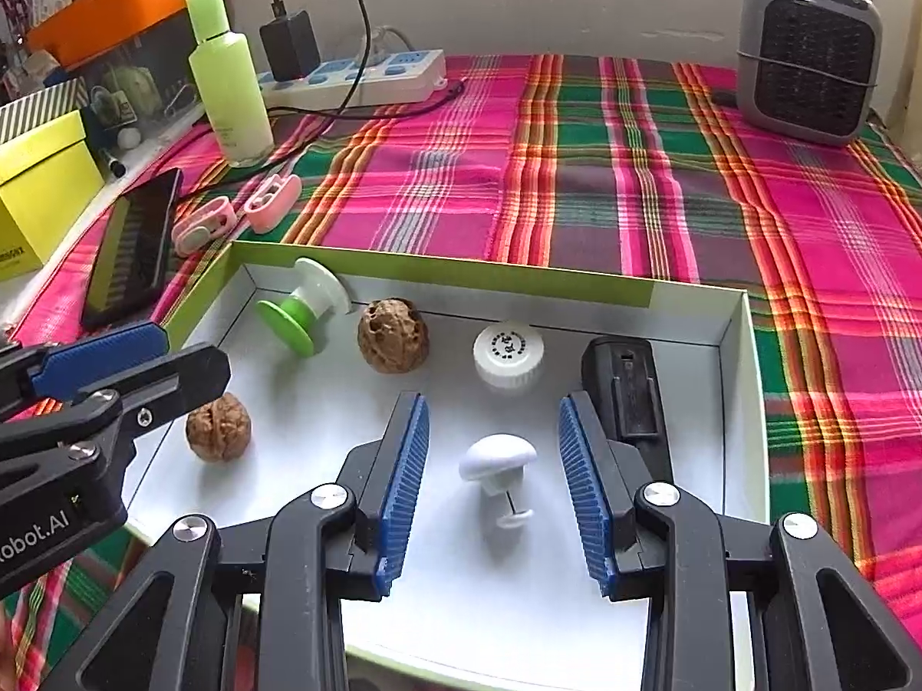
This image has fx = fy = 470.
How wide is the white cap at x=507, y=349, so I know how far to open the claw? Tell me briefly.
Answer: 26 mm
What's the depth of the white cap at x=507, y=349 in this frame? Answer in a sentence.
Answer: The depth is 177 mm.
What depth does the camera see the small grey heater at? Answer in a sentence.
Answer: The small grey heater sits about 248 mm away.
I'm wondering how far the white mushroom-shaped pin at x=494, y=463 is from the small grey heater at x=809, y=34. Tell me briefly.
Answer: Somewhere around 350 mm.
